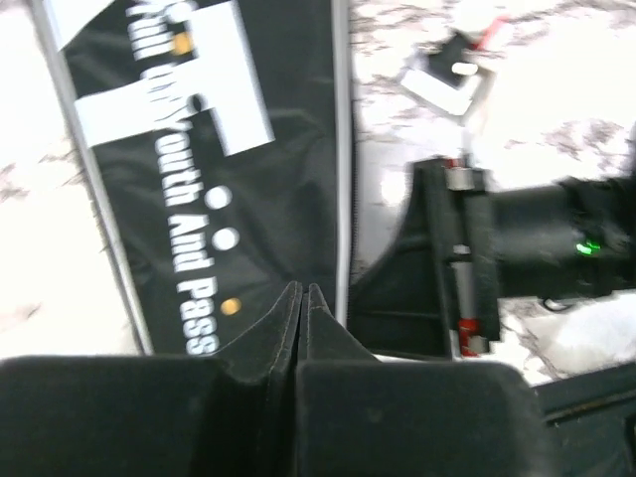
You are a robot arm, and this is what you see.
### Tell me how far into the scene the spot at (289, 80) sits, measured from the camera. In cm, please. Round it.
23

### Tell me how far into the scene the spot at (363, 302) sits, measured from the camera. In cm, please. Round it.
22

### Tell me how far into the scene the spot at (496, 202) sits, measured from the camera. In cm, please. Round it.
18

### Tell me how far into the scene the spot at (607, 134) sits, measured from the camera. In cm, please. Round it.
35

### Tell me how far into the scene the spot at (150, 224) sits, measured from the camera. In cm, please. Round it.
23

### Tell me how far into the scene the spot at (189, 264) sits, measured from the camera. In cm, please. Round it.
23

